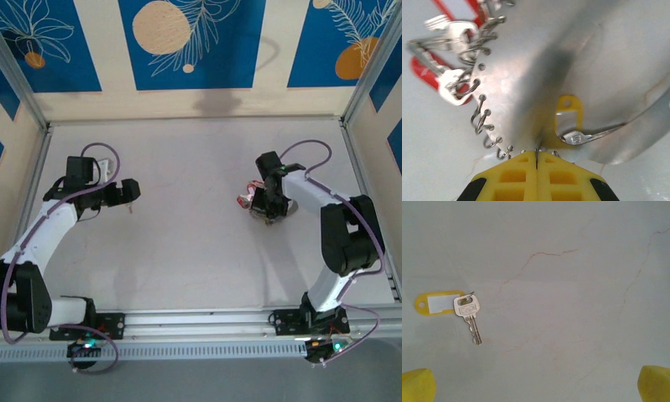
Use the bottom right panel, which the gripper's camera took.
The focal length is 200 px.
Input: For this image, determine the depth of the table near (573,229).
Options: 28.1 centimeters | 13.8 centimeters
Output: 28.1 centimeters
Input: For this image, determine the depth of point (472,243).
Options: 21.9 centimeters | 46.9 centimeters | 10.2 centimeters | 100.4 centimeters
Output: 21.9 centimeters
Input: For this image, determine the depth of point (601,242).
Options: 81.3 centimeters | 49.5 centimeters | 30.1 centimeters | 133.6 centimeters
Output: 30.1 centimeters
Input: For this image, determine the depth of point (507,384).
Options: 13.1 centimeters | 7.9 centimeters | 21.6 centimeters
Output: 21.6 centimeters
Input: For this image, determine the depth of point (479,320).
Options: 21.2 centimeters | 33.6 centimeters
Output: 21.2 centimeters
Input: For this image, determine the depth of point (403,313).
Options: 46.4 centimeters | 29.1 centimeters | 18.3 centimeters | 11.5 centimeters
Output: 18.3 centimeters
